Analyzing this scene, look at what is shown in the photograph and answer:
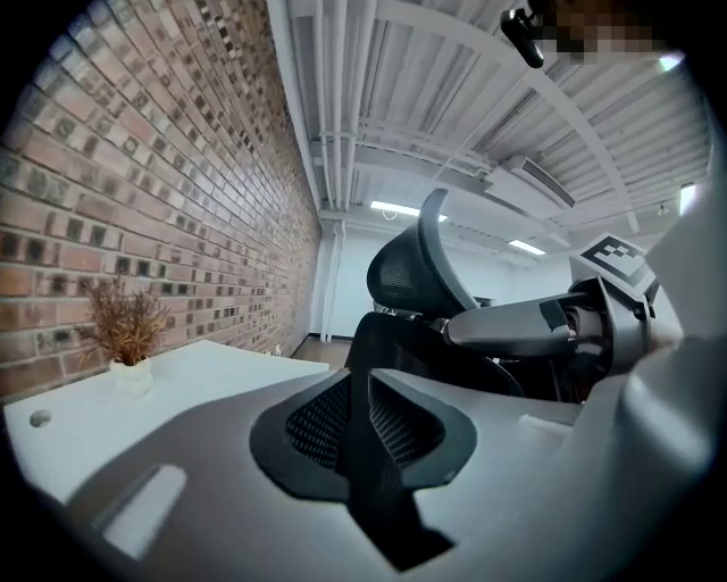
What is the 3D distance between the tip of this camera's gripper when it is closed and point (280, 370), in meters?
0.594

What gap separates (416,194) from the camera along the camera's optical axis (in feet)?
9.224

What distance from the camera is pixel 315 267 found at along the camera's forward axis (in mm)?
3415

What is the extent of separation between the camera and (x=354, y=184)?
2.759 meters

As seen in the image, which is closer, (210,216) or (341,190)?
(210,216)

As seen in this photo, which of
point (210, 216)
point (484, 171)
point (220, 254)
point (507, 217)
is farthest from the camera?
point (507, 217)

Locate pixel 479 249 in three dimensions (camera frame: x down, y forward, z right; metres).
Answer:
(-0.861, 3.551, 2.752)

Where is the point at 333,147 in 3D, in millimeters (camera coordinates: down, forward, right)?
(-1426, 1471, -302)

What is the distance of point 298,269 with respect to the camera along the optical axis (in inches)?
86.24

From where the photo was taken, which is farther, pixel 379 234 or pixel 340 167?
pixel 379 234

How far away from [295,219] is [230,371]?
1.678 metres

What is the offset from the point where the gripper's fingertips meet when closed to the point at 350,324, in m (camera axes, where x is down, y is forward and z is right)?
(0.758, 3.451, -0.269)

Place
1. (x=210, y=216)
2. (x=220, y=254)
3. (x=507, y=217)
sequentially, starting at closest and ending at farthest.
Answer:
1. (x=210, y=216)
2. (x=220, y=254)
3. (x=507, y=217)

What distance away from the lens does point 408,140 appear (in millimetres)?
1421

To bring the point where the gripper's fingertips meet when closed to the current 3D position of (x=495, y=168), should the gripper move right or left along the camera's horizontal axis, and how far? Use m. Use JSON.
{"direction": "right", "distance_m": 1.514}

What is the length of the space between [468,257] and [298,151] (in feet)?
14.284

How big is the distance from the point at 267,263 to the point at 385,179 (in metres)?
2.296

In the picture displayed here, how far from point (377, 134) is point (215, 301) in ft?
6.407

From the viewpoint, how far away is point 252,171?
0.774 metres

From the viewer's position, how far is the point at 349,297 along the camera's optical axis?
3572mm

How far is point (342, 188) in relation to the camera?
238.5 cm

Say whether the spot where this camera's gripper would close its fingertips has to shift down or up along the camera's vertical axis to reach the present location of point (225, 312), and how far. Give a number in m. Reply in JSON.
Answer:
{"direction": "down", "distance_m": 0.085}

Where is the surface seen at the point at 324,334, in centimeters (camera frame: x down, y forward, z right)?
(97.9, 333.6, -77.3)

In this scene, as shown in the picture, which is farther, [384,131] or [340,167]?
[340,167]

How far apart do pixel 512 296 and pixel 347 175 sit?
550.8 centimetres

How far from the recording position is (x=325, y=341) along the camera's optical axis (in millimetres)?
3362

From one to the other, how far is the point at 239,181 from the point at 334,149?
122.7 centimetres
